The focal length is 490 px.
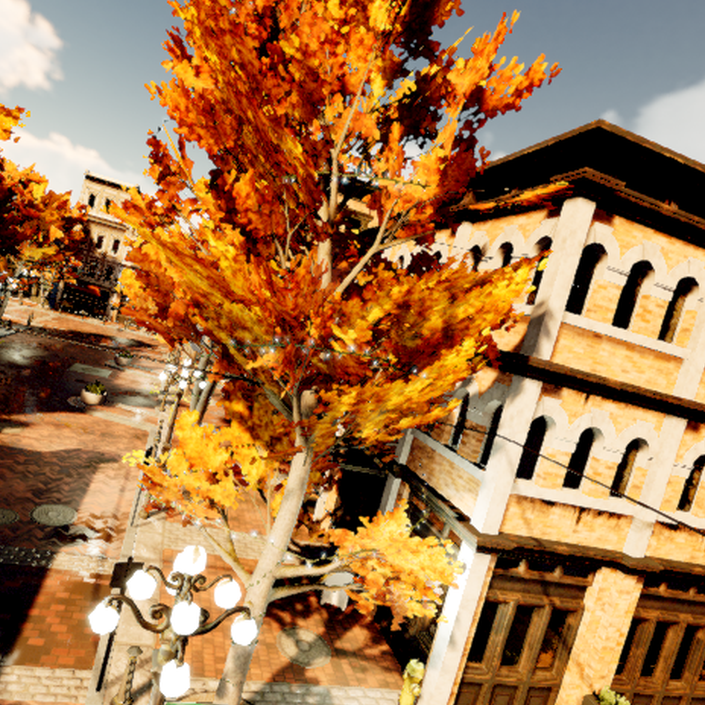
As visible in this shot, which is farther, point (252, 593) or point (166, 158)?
point (166, 158)

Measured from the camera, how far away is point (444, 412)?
21.9 ft

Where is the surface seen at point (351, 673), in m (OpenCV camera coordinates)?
(-0.06, 5.75, 8.86)

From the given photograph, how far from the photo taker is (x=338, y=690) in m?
8.31

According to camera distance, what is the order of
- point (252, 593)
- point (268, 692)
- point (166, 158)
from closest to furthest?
point (252, 593)
point (268, 692)
point (166, 158)

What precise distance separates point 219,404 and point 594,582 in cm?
733

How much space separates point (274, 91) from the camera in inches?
203

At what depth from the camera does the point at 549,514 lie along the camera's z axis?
8.47m

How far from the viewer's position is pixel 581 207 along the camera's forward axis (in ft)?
25.1

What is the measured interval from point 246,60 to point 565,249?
5.27 metres

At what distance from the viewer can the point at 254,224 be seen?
5066 millimetres

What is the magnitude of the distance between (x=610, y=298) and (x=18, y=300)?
49.5m

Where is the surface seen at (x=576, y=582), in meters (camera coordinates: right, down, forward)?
(3.84, 4.01, 9.05)

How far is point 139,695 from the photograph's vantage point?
6.87m

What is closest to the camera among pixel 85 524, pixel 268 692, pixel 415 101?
pixel 415 101

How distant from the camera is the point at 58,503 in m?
11.4

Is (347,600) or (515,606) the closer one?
(515,606)

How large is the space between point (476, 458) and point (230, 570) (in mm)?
6118

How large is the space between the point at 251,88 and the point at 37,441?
14.2 meters

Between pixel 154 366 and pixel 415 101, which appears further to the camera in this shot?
pixel 154 366

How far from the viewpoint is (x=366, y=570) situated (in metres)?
5.98

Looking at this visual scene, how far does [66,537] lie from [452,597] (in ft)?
26.9

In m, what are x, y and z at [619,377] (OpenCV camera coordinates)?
(4.31, 0.40, 8.55)
